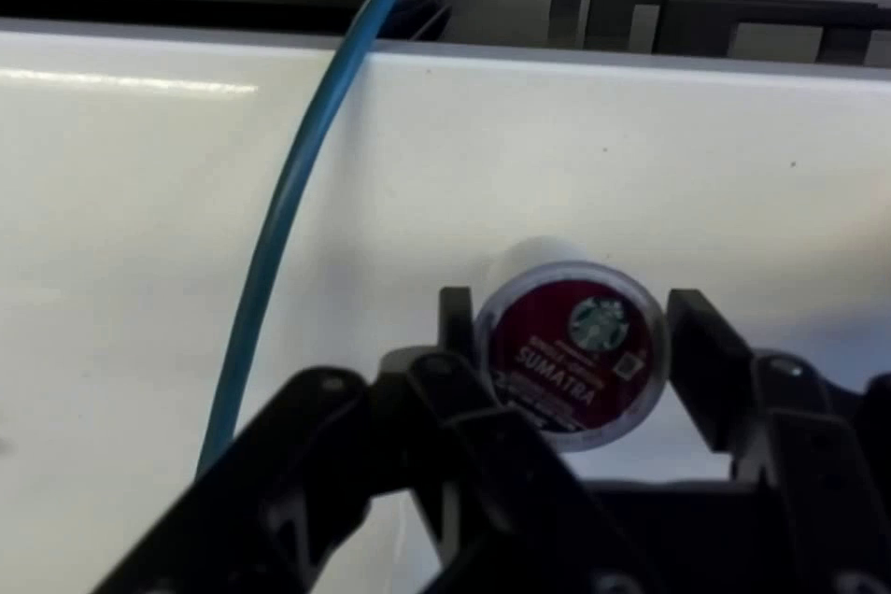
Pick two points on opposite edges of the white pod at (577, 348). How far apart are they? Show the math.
Actual size ≈ 4.8 cm
Edges: (503, 284), (651, 412)
Size in pixels = √((651 − 503)² + (412 − 284)²) = 196 px
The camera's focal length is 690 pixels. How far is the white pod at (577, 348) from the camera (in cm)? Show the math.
Distance = focal length × actual size ÷ size in pixels = 690 × 4.8 ÷ 196 = 16.9 cm
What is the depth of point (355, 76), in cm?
21.7
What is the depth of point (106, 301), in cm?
26.0
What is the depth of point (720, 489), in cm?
9.6
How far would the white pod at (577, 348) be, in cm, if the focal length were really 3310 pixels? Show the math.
Distance = focal length × actual size ÷ size in pixels = 3310 × 4.8 ÷ 196 = 81.1 cm
